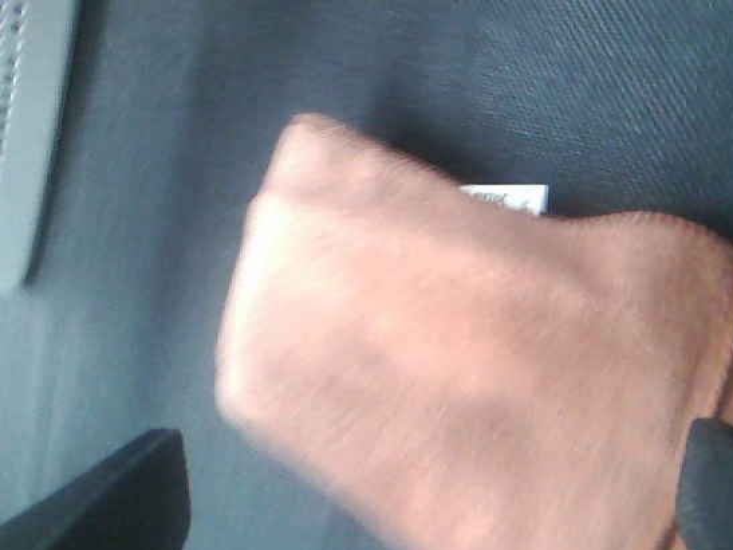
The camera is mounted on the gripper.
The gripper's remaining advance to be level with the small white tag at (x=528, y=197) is 0.110 m.
